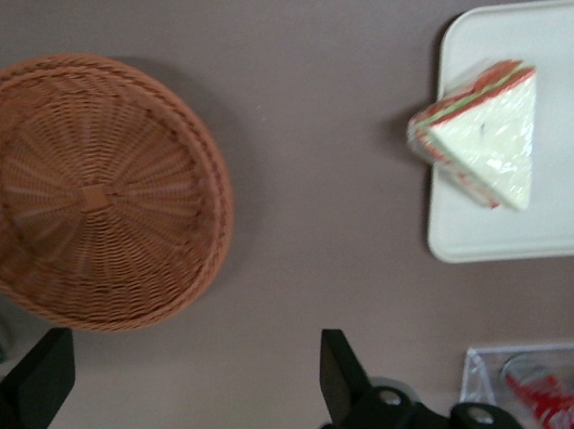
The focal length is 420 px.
[request] Tell me the along-axis distance from the gripper's tips to the sandwich at (482,137). I need it in centimetres. Use a full sentence.
[reply] The approach depth from the fingertips to the sandwich at (482,137) is about 24.4 centimetres.
[request] What left-right and up-down translation of the end effector aligns it with the sandwich at (482,137), leaving depth alone? I need it in centimetres. Use a full sentence.
[reply] In the wrist camera view, aligning the jaws with the sandwich at (482,137) takes a move of 24.9 centimetres right and 7.2 centimetres up.
[request] Where does the round reddish-brown basket at (86,190) lie vertically with respect to the gripper's line of approach, according to the wrist camera? I need it in centimetres. Use a full sentence.
[reply] Relative to where the jaws point in the wrist view, the round reddish-brown basket at (86,190) is 1.3 centimetres up.
[request] Does the round reddish-brown basket at (86,190) lie on the left-hand or right-hand side of the gripper? Use a full sentence.
[reply] The round reddish-brown basket at (86,190) is positioned to the gripper's left.
[request] The cream tray at (489,243) left of the gripper?
[reply] no
[request] How much does the wrist need to advance for the fingertips to be even with the cream tray at (489,243)? I need it in centimetres. Use a full sentence.
[reply] The approach depth from the fingertips to the cream tray at (489,243) is about 30.2 centimetres.
[request] Along the line the hand is pointing, how far ahead of the fingertips does the round reddish-brown basket at (86,190) lie? I need it in centimetres. Use a full sentence.
[reply] Only counting the approach direction, the round reddish-brown basket at (86,190) is forward of the fingertip plane by 30.1 centimetres.
